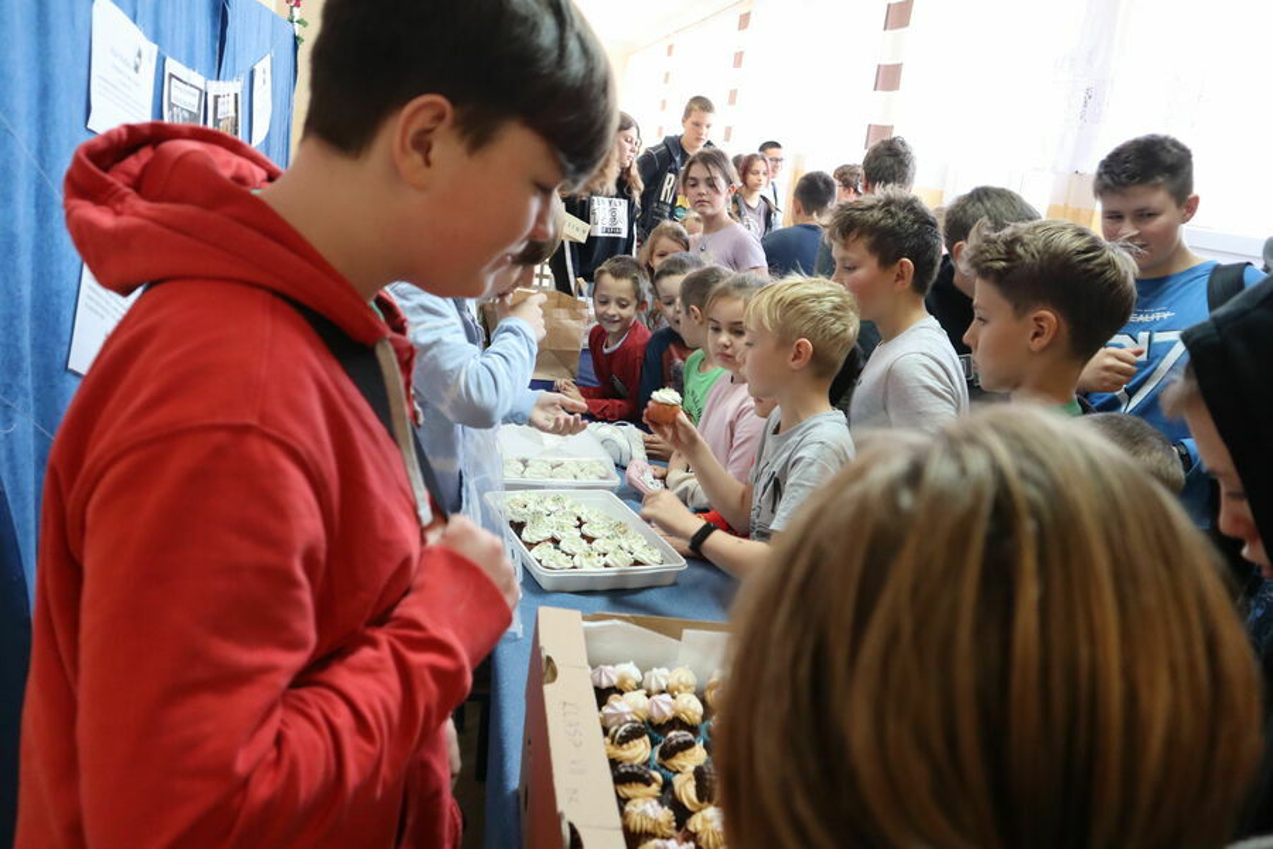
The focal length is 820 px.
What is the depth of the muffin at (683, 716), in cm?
155.9
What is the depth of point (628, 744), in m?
1.473
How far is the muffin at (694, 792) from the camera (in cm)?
140.4
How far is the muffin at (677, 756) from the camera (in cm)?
149.9
